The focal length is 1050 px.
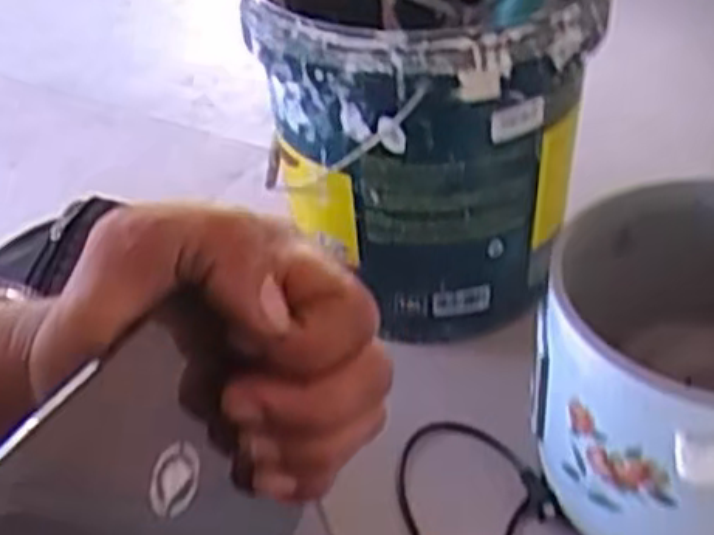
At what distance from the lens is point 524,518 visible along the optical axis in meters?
0.791

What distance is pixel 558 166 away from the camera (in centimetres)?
90.1

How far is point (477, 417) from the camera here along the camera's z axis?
0.957 m

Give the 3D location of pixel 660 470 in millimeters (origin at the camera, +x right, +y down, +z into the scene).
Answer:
(192, 128, 668)

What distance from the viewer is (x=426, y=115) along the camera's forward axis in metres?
0.778

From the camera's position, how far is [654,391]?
65.0 centimetres

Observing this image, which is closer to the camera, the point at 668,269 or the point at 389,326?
the point at 668,269

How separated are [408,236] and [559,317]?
0.648 feet

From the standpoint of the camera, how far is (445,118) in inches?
30.76

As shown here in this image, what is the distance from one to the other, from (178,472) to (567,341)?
442 millimetres

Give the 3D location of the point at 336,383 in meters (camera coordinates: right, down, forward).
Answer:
(-0.006, 0.035, 0.317)

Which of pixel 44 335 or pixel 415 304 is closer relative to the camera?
pixel 44 335

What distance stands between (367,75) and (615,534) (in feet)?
1.207

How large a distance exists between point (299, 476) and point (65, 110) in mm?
1028

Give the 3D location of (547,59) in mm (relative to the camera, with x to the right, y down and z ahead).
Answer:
(141, -154, 774)

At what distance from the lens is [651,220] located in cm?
78.3

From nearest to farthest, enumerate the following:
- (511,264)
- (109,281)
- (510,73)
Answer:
(109,281) → (510,73) → (511,264)

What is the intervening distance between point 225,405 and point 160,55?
1.199 m

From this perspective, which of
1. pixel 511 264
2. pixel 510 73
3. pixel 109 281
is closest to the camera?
pixel 109 281

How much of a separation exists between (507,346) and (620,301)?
154 millimetres

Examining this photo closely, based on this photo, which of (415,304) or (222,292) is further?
(415,304)

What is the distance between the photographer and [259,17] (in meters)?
0.807

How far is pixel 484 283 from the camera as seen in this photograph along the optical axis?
91.3 cm
